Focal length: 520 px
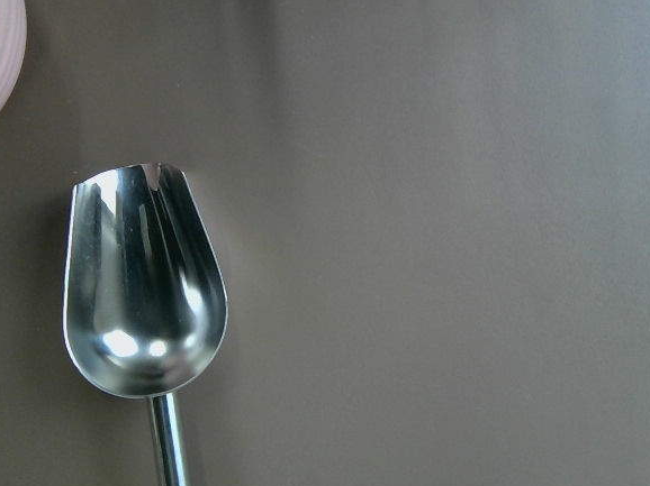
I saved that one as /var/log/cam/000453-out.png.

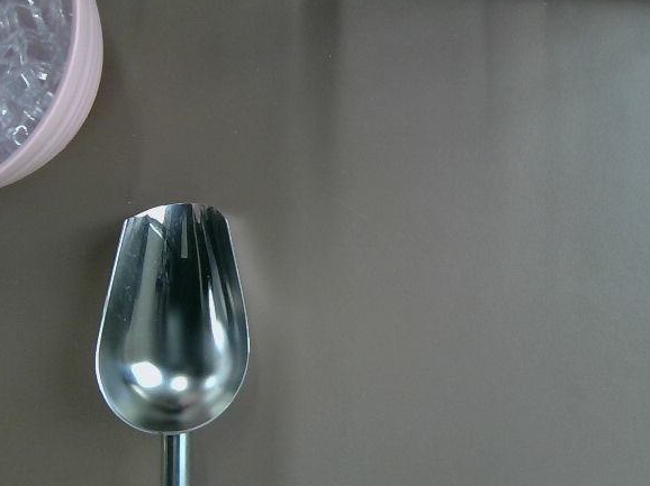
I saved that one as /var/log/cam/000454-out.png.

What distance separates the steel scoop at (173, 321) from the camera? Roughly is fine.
About 0.34 m.
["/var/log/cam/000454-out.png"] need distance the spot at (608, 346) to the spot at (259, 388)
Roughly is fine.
About 0.24 m.
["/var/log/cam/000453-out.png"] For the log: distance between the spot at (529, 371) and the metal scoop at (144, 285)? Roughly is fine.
About 0.27 m.
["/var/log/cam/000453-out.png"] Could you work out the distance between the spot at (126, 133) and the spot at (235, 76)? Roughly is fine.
About 0.08 m.
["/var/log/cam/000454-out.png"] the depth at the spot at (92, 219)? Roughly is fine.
About 0.36 m.
